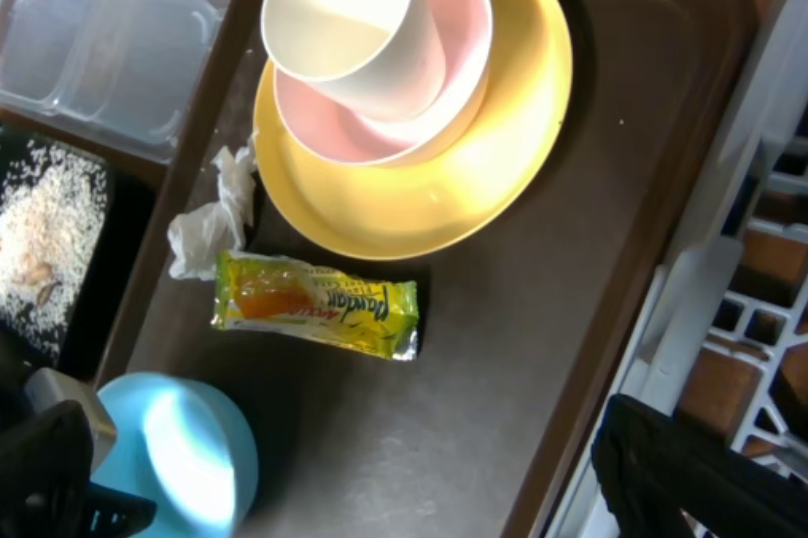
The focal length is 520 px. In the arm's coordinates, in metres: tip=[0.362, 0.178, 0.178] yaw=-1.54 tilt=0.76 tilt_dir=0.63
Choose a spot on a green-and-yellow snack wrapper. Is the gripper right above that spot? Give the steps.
Green-and-yellow snack wrapper: at (287, 296)
Spot straight below the gripper: (511, 386)
Error right in the picture ≈ -0.127 m
Error up in the picture ≈ 0.048 m
Picture right, in the arm's axes = (cos(yaw), sin(yaw)) = (cos(-1.54), sin(-1.54)) = (0.031, -1.000)
Picture up, in the arm's axes = (-sin(yaw), cos(yaw)) = (1.000, 0.031)
Move = error right × picture right + error up × picture up = -0.127 × (0.031, -1.000) + 0.048 × (1.000, 0.031) = (0.044, 0.128) m
Target = tip + move = (0.362, 0.178) + (0.044, 0.128) = (0.406, 0.306) m
Length of the move = √(0.044² + 0.128²) = 0.135 m
Lined up (within 0.02 m)? 0.135 ≥ 0.02, so no
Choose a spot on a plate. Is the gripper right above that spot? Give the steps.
Plate: at (382, 212)
Spot straight below the gripper: (511, 386)
Error right in the picture ≈ -0.066 m
Error up in the picture ≈ 0.094 m
Picture right, in the arm's axes = (cos(yaw), sin(yaw)) = (cos(-1.54), sin(-1.54)) = (0.031, -1.000)
Picture up, in the arm's axes = (-sin(yaw), cos(yaw)) = (1.000, 0.031)
Move = error right × picture right + error up × picture up = -0.066 × (0.031, -1.000) + 0.094 × (1.000, 0.031) = (0.092, 0.069) m
Target = tip + move = (0.362, 0.178) + (0.092, 0.069) = (0.454, 0.247) m
Length of the move = √(0.092² + 0.069²) = 0.115 m
Lined up (within 0.02 m)? 0.115 ≥ 0.02, so no
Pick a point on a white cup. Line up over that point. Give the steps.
White cup: at (347, 21)
Spot straight below the gripper: (511, 386)
Error right in the picture ≈ -0.048 m
Error up in the picture ≈ 0.162 m
Picture right, in the arm's axes = (cos(yaw), sin(yaw)) = (cos(-1.54), sin(-1.54)) = (0.031, -1.000)
Picture up, in the arm's axes = (-sin(yaw), cos(yaw)) = (1.000, 0.031)
Move = error right × picture right + error up × picture up = -0.048 × (0.031, -1.000) + 0.162 × (1.000, 0.031) = (0.161, 0.053) m
Target = tip + move = (0.362, 0.178) + (0.161, 0.053) = (0.523, 0.231) m
Length of the move = √(0.161² + 0.053²) = 0.169 m
Already lined up (within 0.02 m)? 0.169 ≥ 0.02, so no
